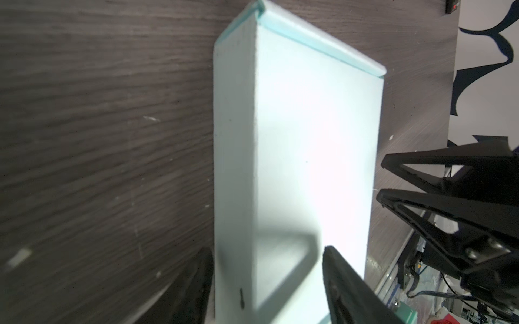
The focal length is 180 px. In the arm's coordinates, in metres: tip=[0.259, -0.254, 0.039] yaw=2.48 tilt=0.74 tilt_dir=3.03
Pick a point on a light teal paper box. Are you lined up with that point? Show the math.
Light teal paper box: pixel (298, 87)
Going straight down, the gripper lands at: (264, 258)
Error right in the image ≈ 0.007 m
Error up in the image ≈ 0.079 m
Image right, in the arm's axes = (cos(yaw), sin(yaw)) = (cos(2.48), sin(2.48)) = (-0.789, 0.614)
Image up, in the arm's axes = (-sin(yaw), cos(yaw)) = (-0.614, -0.789)
Move = error right · image right + error up · image up = 0.007 · (-0.789, 0.614) + 0.079 · (-0.614, -0.789) = (-0.054, -0.058) m
Target = tip + move = (0.259, -0.254) + (-0.054, -0.058) = (0.205, -0.312) m
Length of the move = √((-0.054)² + (-0.058)²) = 0.079 m
Lined up (within 0.02 m)? 0.079 ≥ 0.02, so no
